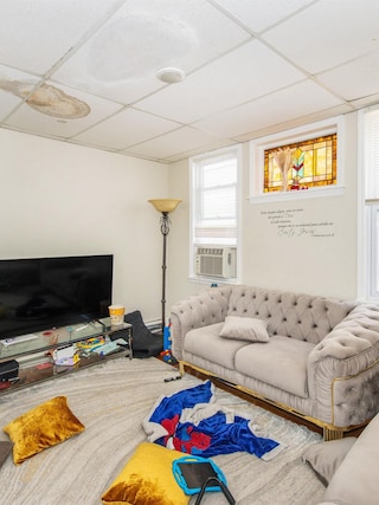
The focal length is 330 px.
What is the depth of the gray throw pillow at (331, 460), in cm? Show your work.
Opposite edges: (353, 437), (324, 483)
True size ≈ 33.2 cm
Apparent size = √((353 - 324)² + (483 - 437)²) = 54 px
Depth = focal length · true size / apparent size = 330 · 33.2 / 54 = 202.9 cm
